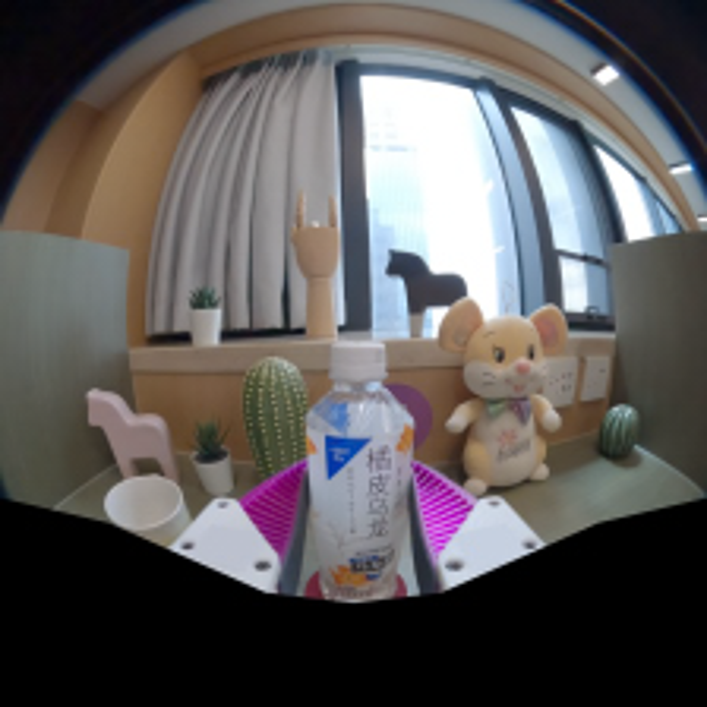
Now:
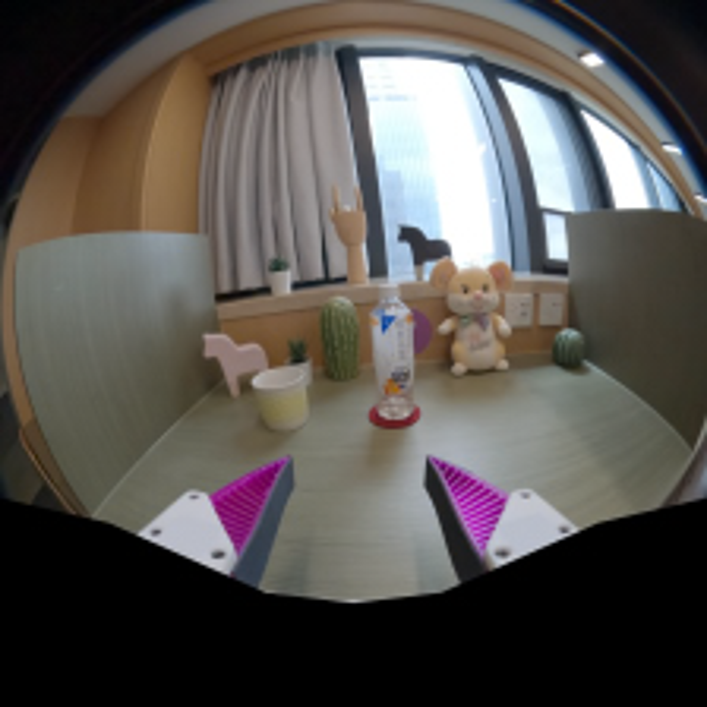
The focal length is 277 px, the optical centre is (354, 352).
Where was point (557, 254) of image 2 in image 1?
[573, 305]
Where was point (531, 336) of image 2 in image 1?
[571, 417]
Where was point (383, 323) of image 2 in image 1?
[330, 456]
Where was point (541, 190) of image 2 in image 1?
[556, 231]
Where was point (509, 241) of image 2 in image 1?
[519, 291]
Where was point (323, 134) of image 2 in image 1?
[305, 144]
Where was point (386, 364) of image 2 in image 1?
[338, 543]
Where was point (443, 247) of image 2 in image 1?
[456, 285]
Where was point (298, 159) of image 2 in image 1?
[269, 170]
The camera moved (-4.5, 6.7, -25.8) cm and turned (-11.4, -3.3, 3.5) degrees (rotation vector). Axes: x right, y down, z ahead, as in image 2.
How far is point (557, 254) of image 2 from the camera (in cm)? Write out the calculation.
Same point in image 1: (573, 305)
Lens distortion: too large to triangulate
Depth by eye ≈ 105.0 cm
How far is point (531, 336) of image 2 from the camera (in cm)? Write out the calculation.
Same point in image 1: (571, 417)
Lens distortion: too large to triangulate
Depth by eye ≈ 63.8 cm
